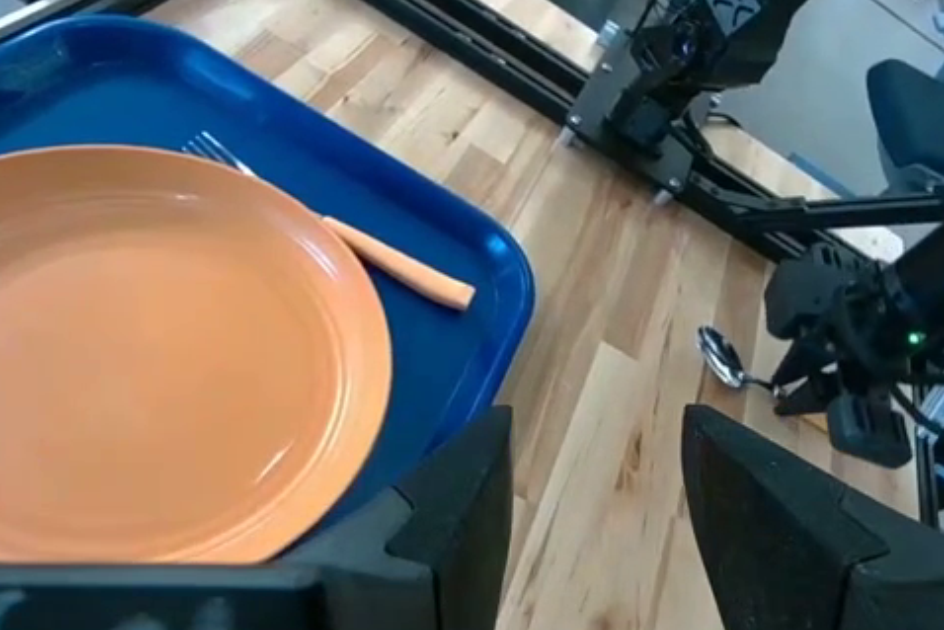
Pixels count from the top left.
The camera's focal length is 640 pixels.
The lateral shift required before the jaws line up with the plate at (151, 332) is 22.7 centimeters to the left.
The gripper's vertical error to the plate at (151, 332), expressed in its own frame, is 6.5 centimeters down.
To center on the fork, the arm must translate left.
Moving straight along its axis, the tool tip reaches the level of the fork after 32.0 centimeters.
